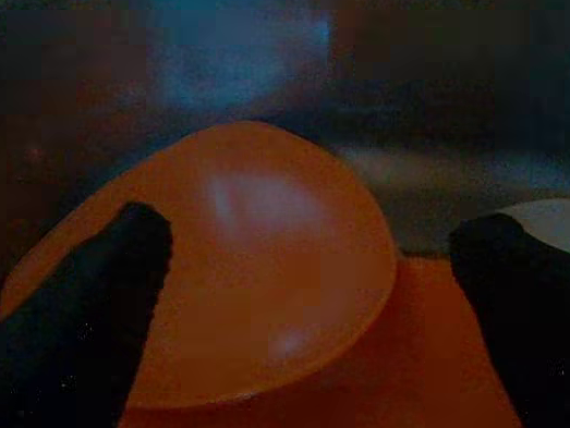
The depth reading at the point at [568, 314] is 6.8 centimeters.
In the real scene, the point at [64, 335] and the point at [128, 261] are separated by 2.0 centimeters, point to point.
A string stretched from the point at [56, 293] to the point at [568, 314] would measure 8.0 centimeters.
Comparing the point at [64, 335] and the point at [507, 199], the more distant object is the point at [507, 199].
